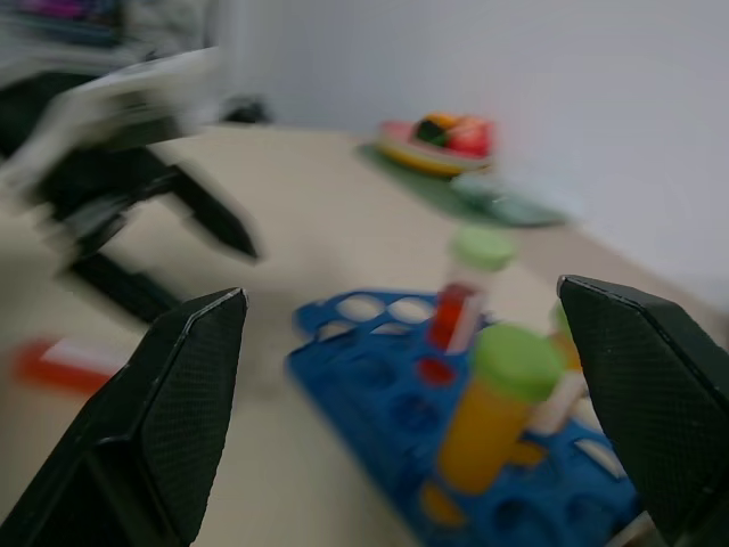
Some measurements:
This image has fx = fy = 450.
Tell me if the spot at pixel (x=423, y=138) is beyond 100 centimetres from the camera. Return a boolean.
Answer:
False
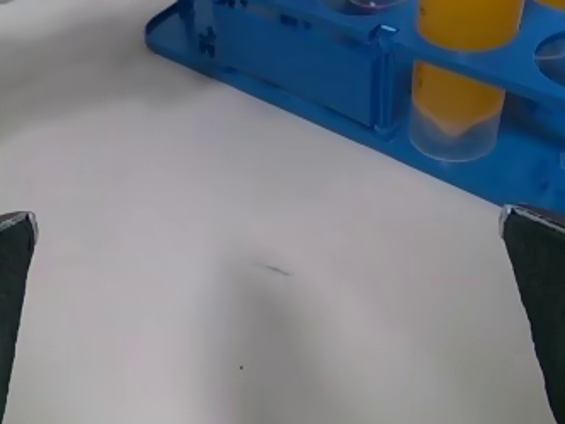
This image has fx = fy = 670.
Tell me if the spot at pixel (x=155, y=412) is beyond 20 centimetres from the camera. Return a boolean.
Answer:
False
